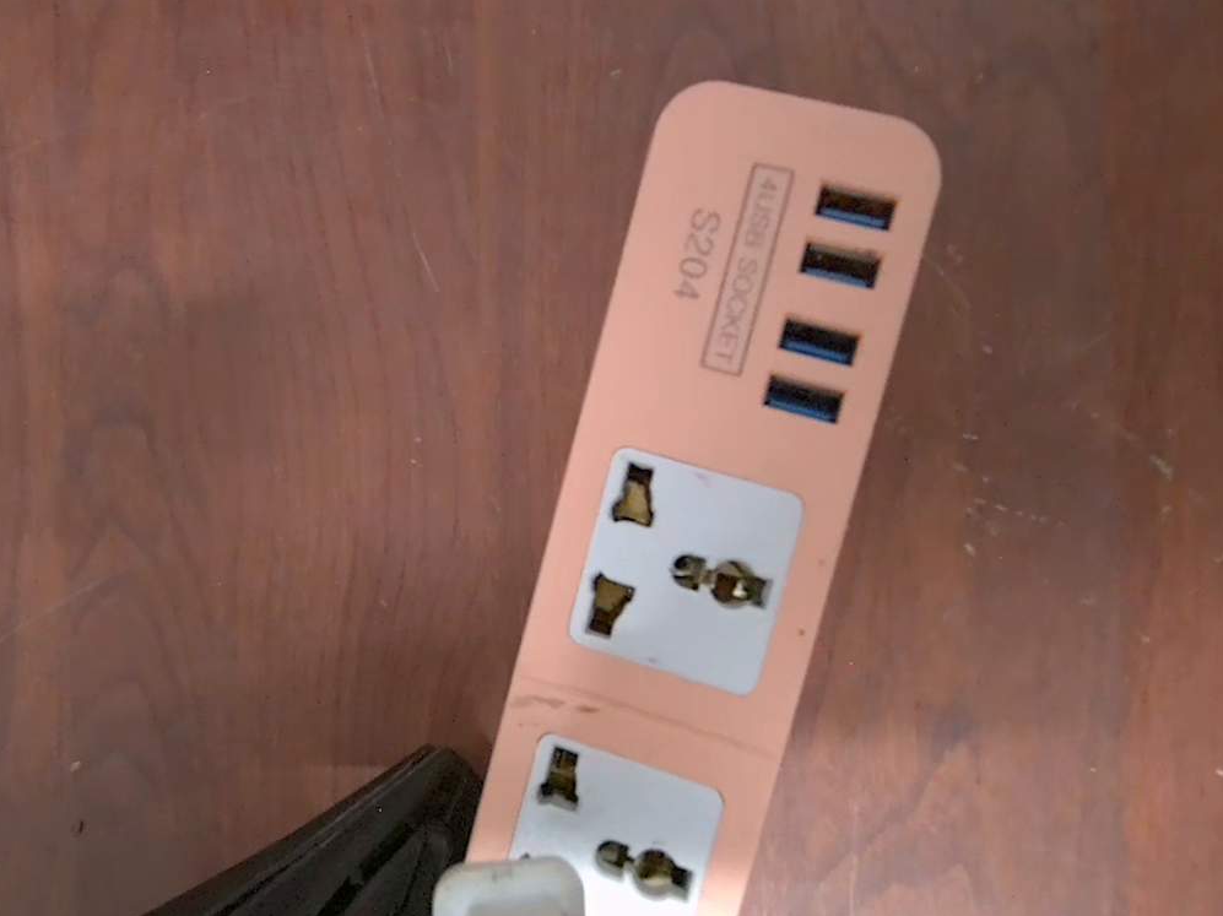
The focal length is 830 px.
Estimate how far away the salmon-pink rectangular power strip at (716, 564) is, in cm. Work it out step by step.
Real span ~ 5.8 cm
Edges: (552, 521), (827, 593)
Apparent span = sqrt((827 - 552)**2 + (593 - 521)**2) = 284 px
Depth = focal length * real span / apparent span = 830 * 5.8 / 284 = 17.0 cm
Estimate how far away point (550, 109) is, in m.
0.188
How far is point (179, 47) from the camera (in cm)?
20.3
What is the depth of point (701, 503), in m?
0.171
